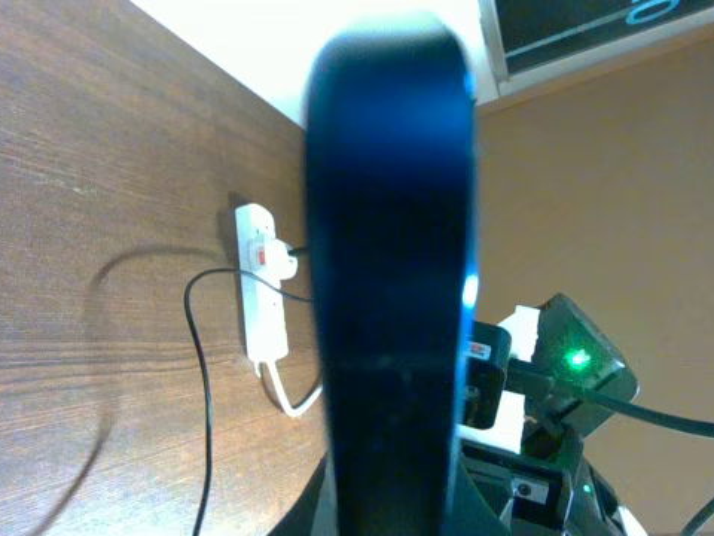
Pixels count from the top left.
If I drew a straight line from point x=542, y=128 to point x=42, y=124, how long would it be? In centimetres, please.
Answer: Around 80.2 centimeters
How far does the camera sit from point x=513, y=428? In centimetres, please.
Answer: Around 22.1 centimeters
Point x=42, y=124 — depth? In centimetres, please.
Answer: Around 42.4 centimeters
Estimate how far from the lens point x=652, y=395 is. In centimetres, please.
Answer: Around 74.7 centimeters
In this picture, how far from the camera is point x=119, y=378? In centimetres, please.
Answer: Around 43.4 centimeters
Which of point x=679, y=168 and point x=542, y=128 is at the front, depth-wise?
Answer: Point x=679, y=168
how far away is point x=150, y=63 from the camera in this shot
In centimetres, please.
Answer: Around 56.9 centimeters
